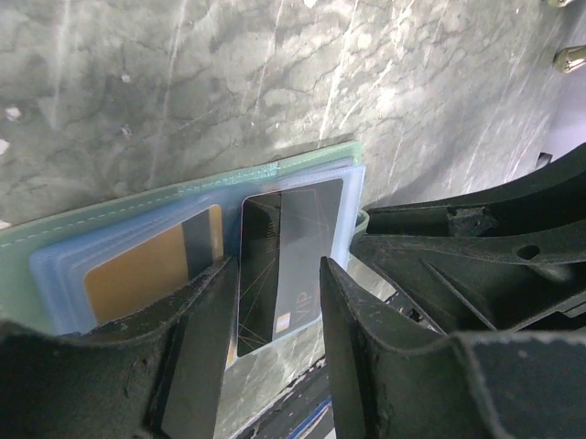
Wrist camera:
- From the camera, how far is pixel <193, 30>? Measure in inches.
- 4.2 in
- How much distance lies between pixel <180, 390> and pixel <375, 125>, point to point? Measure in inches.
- 6.3 in
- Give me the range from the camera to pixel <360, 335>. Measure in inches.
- 3.2 in
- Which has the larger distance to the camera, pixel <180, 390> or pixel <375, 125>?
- pixel <375, 125>
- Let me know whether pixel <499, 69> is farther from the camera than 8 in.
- yes
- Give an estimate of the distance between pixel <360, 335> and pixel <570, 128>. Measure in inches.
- 24.3 in
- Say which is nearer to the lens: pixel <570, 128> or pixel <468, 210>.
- pixel <468, 210>
